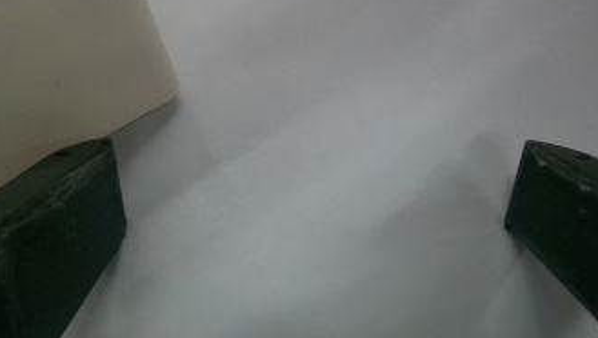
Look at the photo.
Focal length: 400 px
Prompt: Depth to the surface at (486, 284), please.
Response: 3.7 inches

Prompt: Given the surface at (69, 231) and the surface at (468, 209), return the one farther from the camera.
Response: the surface at (468, 209)

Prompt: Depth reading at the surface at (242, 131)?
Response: 4.2 inches

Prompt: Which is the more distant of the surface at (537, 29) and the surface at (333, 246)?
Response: the surface at (537, 29)

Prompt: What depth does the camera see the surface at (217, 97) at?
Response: 4.3 inches

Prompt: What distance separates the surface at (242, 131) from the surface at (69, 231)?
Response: 2.0 inches

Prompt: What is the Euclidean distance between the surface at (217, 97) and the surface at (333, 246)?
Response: 2.0 inches

